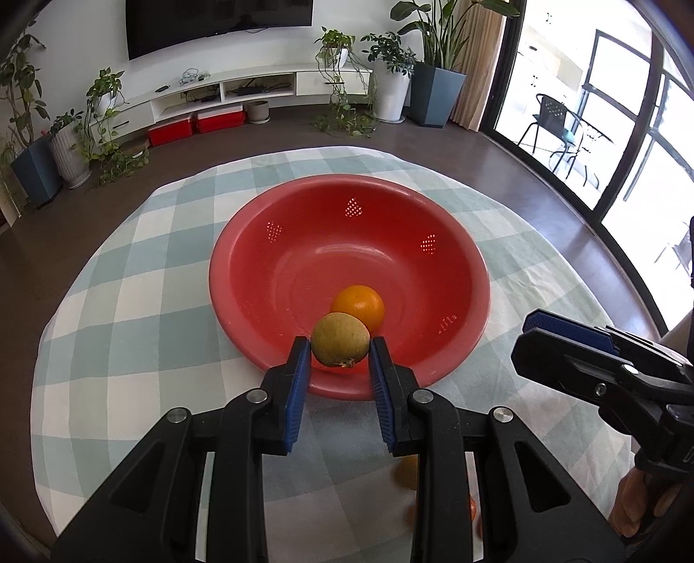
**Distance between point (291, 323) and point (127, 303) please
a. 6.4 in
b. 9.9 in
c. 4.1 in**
a

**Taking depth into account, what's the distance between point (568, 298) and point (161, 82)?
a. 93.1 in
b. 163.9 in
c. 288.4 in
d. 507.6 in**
a

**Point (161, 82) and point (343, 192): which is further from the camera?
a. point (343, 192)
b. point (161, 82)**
b

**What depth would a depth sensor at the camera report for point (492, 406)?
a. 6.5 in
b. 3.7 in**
a

